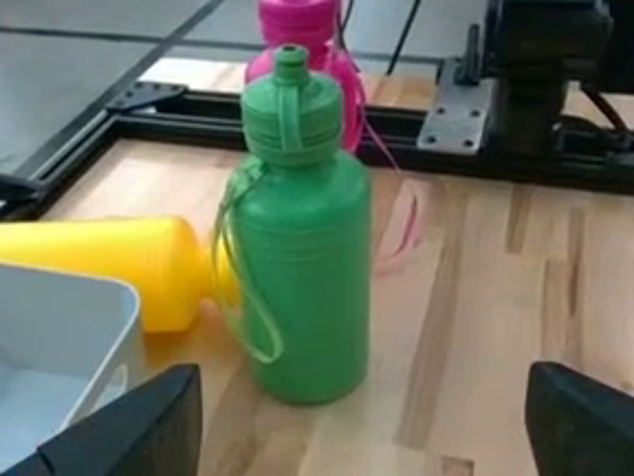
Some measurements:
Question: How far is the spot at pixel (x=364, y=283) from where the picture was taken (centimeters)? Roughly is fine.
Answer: 37 cm

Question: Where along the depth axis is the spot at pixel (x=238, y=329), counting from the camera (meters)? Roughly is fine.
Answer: 0.40 m

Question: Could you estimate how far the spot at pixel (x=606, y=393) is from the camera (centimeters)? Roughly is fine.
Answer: 9 cm

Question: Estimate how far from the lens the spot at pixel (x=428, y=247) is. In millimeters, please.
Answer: 516 mm

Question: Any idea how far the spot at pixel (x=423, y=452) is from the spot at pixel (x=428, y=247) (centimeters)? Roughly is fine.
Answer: 18 cm

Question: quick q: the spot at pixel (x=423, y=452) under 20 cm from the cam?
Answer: no

